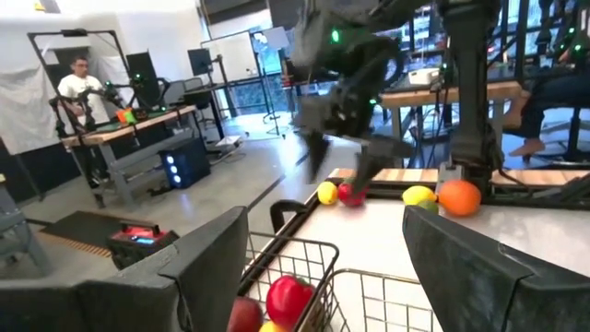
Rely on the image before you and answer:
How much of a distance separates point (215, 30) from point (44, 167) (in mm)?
3368

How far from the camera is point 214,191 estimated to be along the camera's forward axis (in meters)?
3.284

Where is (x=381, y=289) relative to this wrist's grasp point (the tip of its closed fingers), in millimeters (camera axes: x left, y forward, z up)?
(-129, 388, -182)

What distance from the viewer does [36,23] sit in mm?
3681

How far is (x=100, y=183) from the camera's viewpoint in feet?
11.215

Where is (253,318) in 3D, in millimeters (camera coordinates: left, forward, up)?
(55, 365, -184)

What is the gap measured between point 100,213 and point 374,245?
358.5 cm

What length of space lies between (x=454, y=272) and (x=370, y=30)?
1.143 feet

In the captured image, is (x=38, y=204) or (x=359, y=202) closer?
(x=359, y=202)

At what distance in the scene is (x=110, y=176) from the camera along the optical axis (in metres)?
3.406

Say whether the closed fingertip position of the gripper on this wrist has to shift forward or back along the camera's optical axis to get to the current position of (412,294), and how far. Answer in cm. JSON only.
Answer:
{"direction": "forward", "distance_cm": 36.3}

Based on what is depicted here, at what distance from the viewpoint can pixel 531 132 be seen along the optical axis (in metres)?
2.279

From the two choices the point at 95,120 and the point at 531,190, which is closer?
the point at 531,190

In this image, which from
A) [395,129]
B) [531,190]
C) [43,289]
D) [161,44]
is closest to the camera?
[43,289]

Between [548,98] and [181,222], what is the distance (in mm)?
3040

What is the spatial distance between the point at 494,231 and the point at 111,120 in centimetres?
395.3

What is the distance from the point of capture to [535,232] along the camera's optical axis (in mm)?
541

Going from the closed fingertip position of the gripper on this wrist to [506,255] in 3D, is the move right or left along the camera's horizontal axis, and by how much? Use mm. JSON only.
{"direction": "right", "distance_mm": 37}

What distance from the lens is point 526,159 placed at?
2.409 meters

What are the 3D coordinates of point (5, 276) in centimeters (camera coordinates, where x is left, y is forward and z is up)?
(243.0, 245.7, -89.0)

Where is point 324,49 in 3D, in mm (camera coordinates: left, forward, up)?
(-31, 342, 137)

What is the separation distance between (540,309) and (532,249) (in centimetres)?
58.8

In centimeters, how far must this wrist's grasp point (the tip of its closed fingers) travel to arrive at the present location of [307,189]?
278.4

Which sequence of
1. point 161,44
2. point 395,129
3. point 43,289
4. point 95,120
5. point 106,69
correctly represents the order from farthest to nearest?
point 161,44 > point 106,69 > point 95,120 > point 395,129 > point 43,289

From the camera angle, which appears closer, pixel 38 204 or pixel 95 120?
pixel 95 120

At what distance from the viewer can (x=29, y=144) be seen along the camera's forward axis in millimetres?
3706

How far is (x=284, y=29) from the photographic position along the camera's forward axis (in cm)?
478.2
